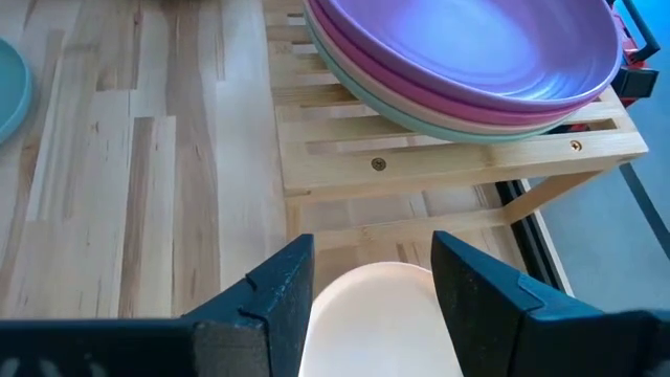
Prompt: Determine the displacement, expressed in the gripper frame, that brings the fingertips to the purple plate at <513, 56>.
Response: Right by 92 mm, then up by 59 mm, then forward by 121 mm

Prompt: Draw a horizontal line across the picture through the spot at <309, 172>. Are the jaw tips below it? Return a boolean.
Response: True

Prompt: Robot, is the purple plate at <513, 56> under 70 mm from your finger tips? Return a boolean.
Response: False

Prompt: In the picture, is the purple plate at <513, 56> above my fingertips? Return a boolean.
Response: True

